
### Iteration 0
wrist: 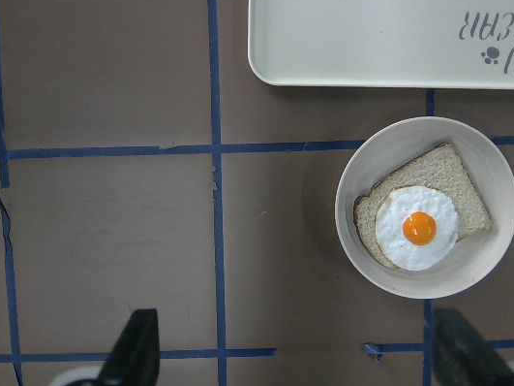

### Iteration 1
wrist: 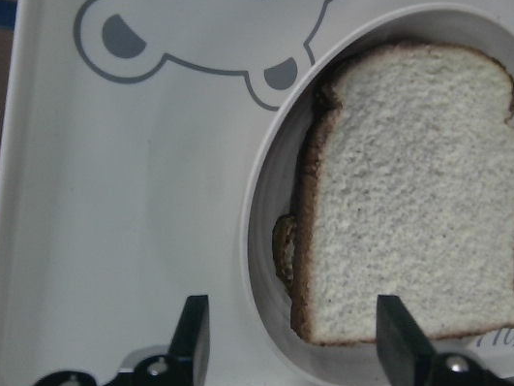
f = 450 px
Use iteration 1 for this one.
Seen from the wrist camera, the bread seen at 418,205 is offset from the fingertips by seven centimetres to the right.
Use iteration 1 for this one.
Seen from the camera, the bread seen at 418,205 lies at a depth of twenty-two centimetres.
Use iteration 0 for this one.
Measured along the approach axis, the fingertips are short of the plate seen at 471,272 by thirty-three centimetres.
